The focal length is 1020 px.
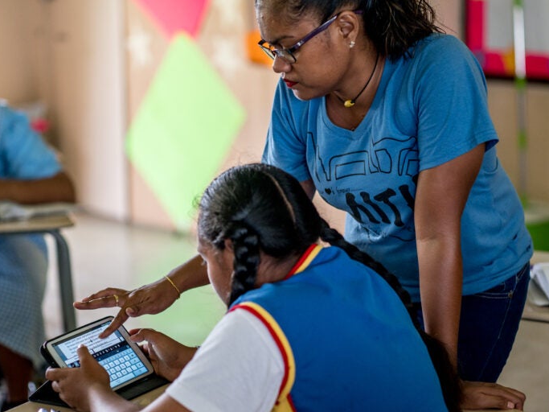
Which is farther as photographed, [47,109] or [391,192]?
[47,109]

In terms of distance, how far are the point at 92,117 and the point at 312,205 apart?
182 inches

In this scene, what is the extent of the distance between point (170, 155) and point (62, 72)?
43.6 inches

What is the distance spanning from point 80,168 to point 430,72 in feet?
15.4

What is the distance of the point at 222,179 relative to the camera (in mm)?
1441

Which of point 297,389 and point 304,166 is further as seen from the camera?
point 304,166

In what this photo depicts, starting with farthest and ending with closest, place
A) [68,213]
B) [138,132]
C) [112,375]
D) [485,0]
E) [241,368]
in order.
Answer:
[138,132] > [485,0] > [68,213] > [112,375] > [241,368]

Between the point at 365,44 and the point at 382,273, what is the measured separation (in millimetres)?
372

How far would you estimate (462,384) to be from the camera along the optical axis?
160cm

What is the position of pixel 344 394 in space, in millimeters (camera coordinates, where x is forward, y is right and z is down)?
(1348, 92, 249)

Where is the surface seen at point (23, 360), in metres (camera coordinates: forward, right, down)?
(2.95, -0.73, 0.45)

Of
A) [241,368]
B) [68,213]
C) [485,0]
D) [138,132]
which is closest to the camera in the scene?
[241,368]

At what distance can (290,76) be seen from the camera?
5.36 feet

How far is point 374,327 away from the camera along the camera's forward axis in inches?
53.9

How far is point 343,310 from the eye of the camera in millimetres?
1353

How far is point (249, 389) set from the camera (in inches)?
51.3

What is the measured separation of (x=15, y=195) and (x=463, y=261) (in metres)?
1.65

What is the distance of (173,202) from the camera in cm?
551

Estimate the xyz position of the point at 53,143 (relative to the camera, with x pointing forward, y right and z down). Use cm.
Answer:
(632, -137, -39)

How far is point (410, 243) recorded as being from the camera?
1.75 meters

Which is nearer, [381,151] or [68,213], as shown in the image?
[381,151]

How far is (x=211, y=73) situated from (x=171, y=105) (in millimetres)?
350

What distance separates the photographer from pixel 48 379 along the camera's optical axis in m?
1.58
